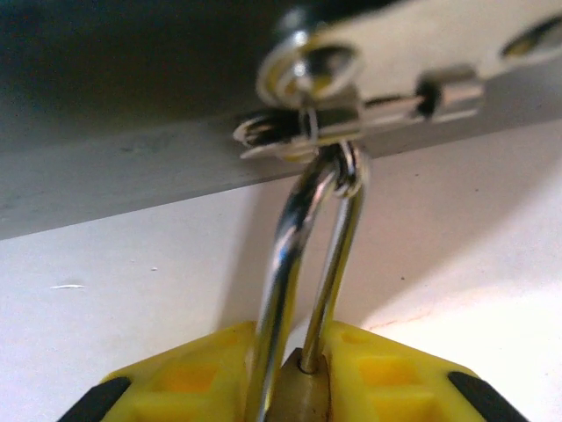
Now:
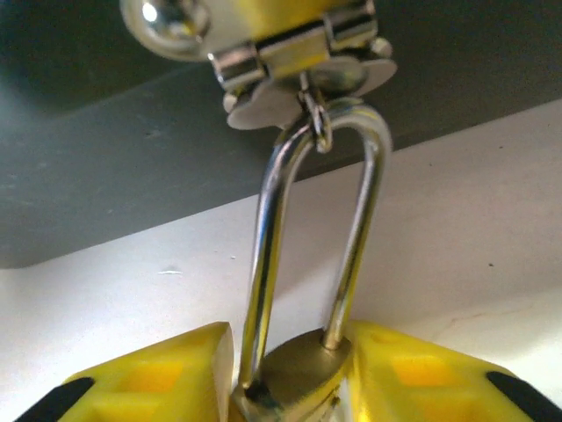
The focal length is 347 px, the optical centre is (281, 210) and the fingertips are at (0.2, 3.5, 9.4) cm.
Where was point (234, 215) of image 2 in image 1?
[158, 220]
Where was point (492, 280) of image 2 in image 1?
[403, 292]
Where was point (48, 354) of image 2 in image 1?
out of view
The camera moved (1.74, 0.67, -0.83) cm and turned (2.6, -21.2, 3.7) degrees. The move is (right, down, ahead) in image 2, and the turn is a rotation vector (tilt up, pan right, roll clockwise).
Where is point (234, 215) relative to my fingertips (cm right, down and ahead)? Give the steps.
Match in image 1: (158, 220)
Lens distortion: small
With the camera's turn undone = (158, 220) rotated by (-2.6, 21.2, -3.7) degrees = (292, 238)
Parallax in x = 292 − 234 = 58 px
Pixels from centre = 292 − 281 = 11 px
Depth = (focal length × move right − pixels from centre × move ahead) / parallax = (347 × 1.74 − 11 × (-0.83)) / 58 = (603.78 − (-9.13)) / 58 = 612.91 / 58 = 10.6 cm
Right of the camera = (x − centre x) × depth / focal length = (234 − 281) × 10.6 / 347 = -1.4 cm
Down from the camera = (y − centre y) × depth / focal length = (215 − 210) × 10.6 / 347 = 0.2 cm
From the fingertips = (right, down, depth) − fingertips = (-1.4, 0.2, 10.6) − (0.2, 3.5, 9.4) = (-1.6, -3.3, 1.2) cm
Would the fingertips close on that exact spot? no
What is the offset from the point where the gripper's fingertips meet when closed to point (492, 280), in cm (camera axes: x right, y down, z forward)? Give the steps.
Match in image 1: (403, 292)
Lens distortion: small
With the camera's turn undone = (403, 292) rotated by (-2.6, 21.2, -3.7) degrees = (589, 317)
Parallax in x = 589 − 492 = 97 px
Pixels from centre = 589 − 281 = 308 px
Depth = (focal length × move right − pixels from centre × move ahead) / parallax = (347 × 1.74 − 308 × (-0.83)) / 97 = (603.78 − (-255.64)) / 97 = 859.42 / 97 = 8.9 cm
Right of the camera = (x − centre x) × depth / focal length = (492 − 281) × 8.9 / 347 = 5.4 cm
Down from the camera = (y − centre y) × depth / focal length = (280 − 210) × 8.9 / 347 = 1.8 cm
From the fingertips = (right, down, depth) − fingertips = (5.4, 1.8, 8.9) − (0.2, 3.5, 9.4) = (5.2, -1.7, -0.5) cm
Would the fingertips close on that exact spot? no
